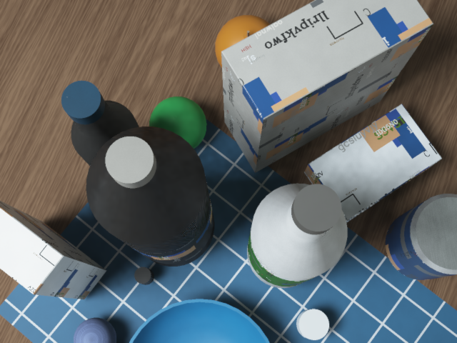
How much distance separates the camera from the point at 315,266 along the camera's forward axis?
1.656 feet

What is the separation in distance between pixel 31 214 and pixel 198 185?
1.017ft

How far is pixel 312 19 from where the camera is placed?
21.40 inches

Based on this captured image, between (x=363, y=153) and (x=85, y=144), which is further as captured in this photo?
(x=363, y=153)

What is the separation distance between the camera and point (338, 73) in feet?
1.751

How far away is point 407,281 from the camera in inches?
27.56

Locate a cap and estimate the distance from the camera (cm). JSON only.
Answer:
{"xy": [143, 276], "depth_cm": 67.6}

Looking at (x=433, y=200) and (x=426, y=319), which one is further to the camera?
(x=426, y=319)

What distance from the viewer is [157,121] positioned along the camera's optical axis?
26.89 inches

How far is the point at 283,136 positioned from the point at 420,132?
0.526 feet

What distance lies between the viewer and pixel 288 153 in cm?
73.1

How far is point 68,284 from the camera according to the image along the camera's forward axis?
0.596 meters

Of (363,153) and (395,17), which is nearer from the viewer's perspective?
(395,17)

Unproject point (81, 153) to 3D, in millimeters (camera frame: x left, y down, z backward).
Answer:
(129, -15, -584)

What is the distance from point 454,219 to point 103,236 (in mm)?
358

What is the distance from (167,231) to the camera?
472 mm

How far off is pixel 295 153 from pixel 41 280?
322 millimetres

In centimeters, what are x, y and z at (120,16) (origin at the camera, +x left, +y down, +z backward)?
(12.5, -18.0, -76.6)
